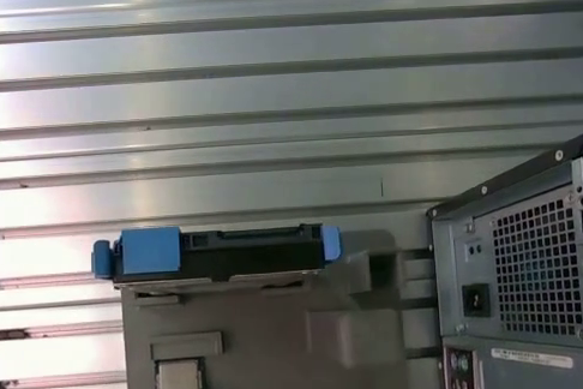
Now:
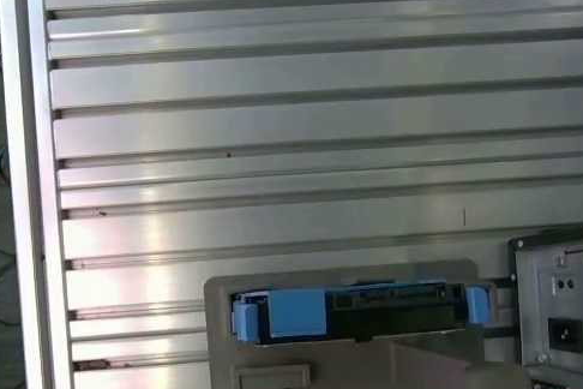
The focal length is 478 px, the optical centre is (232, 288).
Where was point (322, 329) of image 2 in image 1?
[175, 266]
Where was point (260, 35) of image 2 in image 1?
[179, 13]
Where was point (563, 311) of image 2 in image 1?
[474, 277]
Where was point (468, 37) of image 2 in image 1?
[384, 14]
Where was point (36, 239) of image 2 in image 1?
out of view
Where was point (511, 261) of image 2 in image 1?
[429, 231]
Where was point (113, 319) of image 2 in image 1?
[30, 290]
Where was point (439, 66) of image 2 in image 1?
[355, 42]
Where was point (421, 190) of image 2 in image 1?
[339, 162]
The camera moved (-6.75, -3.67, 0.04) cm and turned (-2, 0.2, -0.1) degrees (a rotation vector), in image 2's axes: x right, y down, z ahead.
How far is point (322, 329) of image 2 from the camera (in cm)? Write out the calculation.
Match in image 1: (175, 266)
Lens distortion: small
With the camera's turn undone = (175, 266) rotated by (2, -0.2, 0.1) degrees = (173, 249)
Disparity in x = 173 - 322 = -149 px
Pixels from centre = 173 - 232 = -59 px
Depth = (focal length * move right - pixels from centre * move ahead) / disparity = (478 * (-6.75) - (-59) * 0.04) / (-149) = (-3226.5 - (-2.36)) / (-149) = -3224.14 / (-149) = 21.6 cm
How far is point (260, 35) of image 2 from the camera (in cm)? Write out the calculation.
Match in image 1: (179, 13)
Lens distortion: small
With the camera's turn undone = (179, 13) rotated by (2, -0.2, 0.1) degrees = (177, -10)
Disparity in x = 177 - 260 = -83 px
Pixels from centre = 177 - 232 = -55 px
Depth = (focal length * move right - pixels from centre * move ahead) / disparity = (478 * (-6.75) - (-55) * 0.04) / (-83) = (-3226.5 - (-2.2)) / (-83) = -3224.3 / (-83) = 38.8 cm
